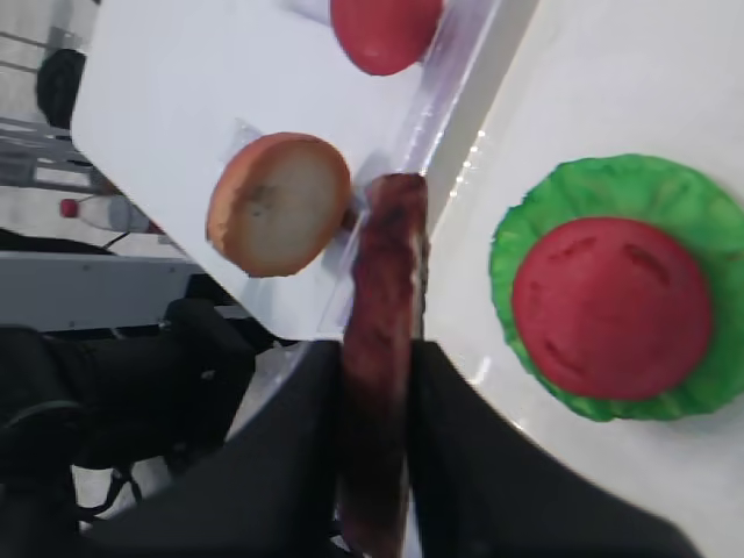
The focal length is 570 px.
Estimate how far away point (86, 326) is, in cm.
96.7
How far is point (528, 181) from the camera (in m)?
0.31
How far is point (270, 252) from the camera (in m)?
0.34
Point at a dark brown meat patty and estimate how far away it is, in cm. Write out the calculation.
Position in the image: (384, 291)
Opposite edges: (342, 362), (410, 367)
Apparent span = √((410 - 342)² + (367 - 362)²) = 68 px
True span ≈ 1.3 cm
Depth = focal length × true span / apparent span = 570 × 1.3 / 68 = 10.9 cm
